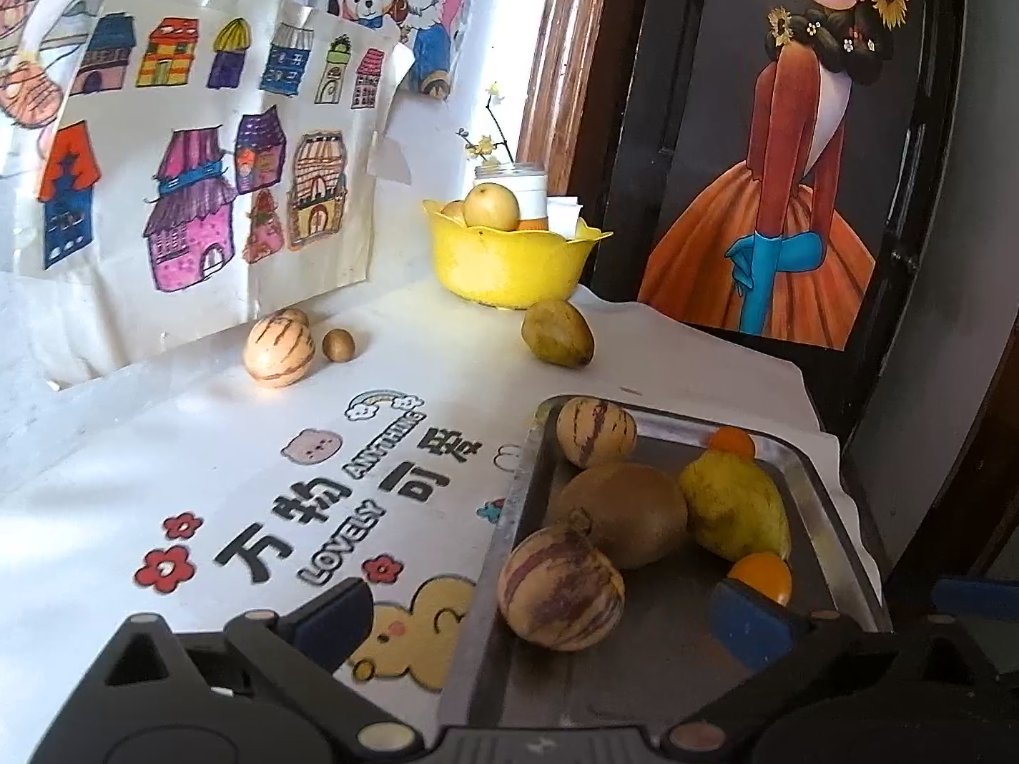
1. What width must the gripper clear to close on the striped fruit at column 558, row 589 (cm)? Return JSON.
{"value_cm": 4.7}
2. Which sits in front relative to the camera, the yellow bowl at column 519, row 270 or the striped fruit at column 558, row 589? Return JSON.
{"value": "striped fruit"}
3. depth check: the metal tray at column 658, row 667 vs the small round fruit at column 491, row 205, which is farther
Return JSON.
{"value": "small round fruit"}
